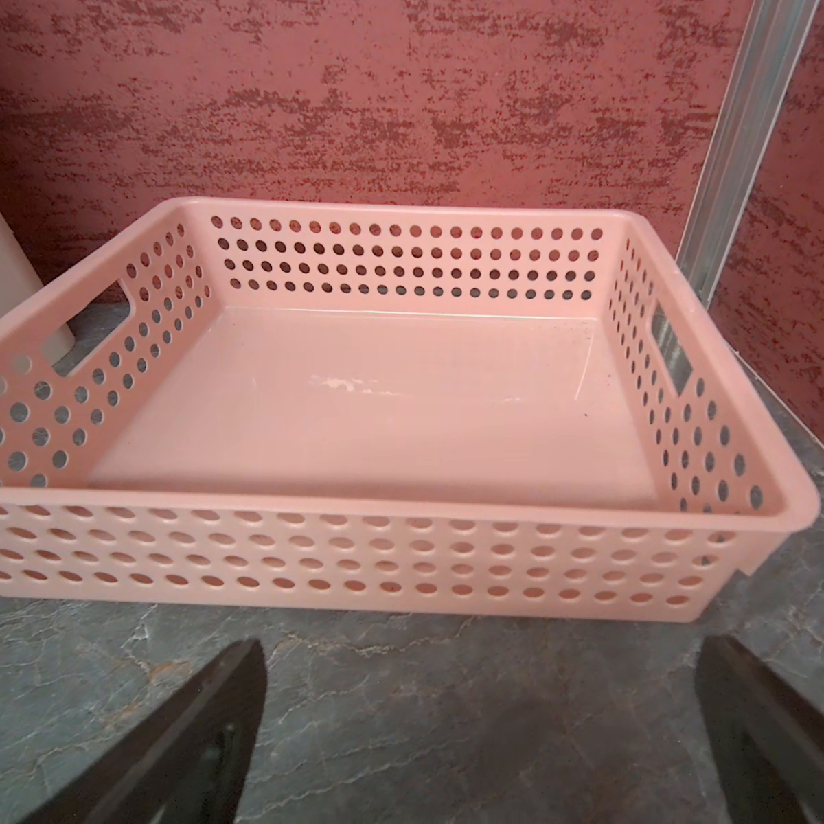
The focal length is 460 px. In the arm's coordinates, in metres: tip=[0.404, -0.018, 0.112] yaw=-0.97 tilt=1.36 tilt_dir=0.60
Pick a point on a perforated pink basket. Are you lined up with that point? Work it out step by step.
Perforated pink basket: pixel (324, 556)
Going straight down, the gripper lands at: (478, 817)
Error right in the picture ≈ -0.057 m
Error up in the picture ≈ 0.058 m
Picture right, in the arm's axes = (cos(yaw), sin(yaw)) = (cos(-0.97), sin(-0.97)) = (0.565, -0.825)
Picture up, in the arm's axes = (-sin(yaw), cos(yaw)) = (0.825, 0.565)
Move = error right × picture right + error up × picture up = -0.057 × (0.565, -0.825) + 0.058 × (0.825, 0.565) = (0.016, 0.080) m
Target = tip + move = (0.404, -0.018) + (0.016, 0.080) = (0.420, 0.062) m
Distance to move = √(0.016² + 0.080²) = 0.082 m
Lined up (within 0.02 m)? 0.082 ≥ 0.02, so no
